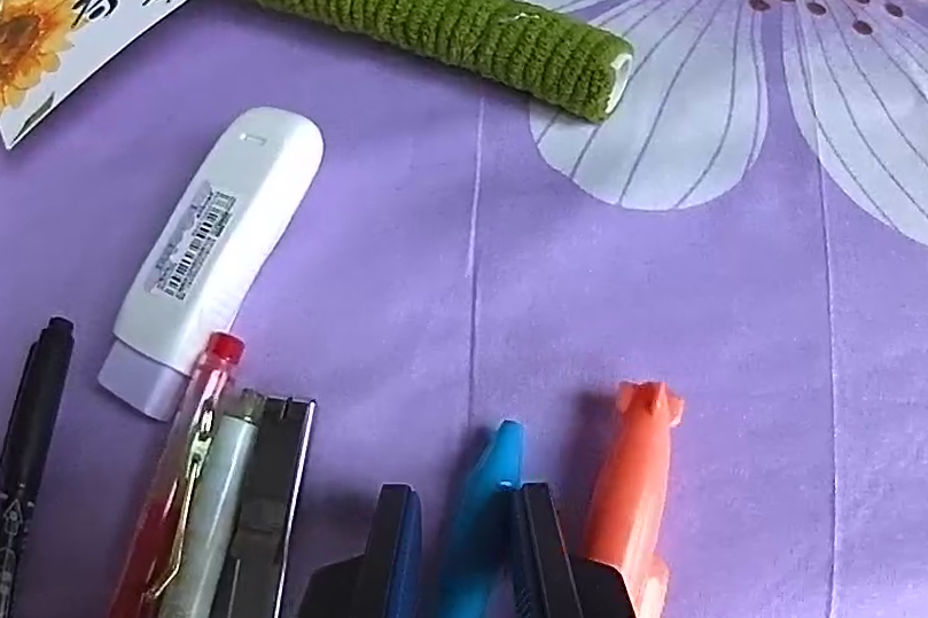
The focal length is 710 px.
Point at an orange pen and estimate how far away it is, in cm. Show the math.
Pixel: (631, 491)
Opposite edges: (592, 496), (667, 502)
Size in the image = √((667 - 592)² + (502 - 496)²) = 75 px
Actual size ≈ 1.3 cm
Depth = focal length × actual size / size in the image = 710 × 1.3 / 75 = 12.3 cm
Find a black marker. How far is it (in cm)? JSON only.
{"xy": [17, 525], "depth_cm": 13.8}
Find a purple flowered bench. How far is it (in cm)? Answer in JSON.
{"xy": [878, 342], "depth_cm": 13.4}
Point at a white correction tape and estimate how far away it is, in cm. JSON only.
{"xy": [212, 261], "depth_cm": 14.7}
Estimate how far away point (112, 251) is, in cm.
17.4
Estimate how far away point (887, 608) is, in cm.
11.0
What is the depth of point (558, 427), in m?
0.137
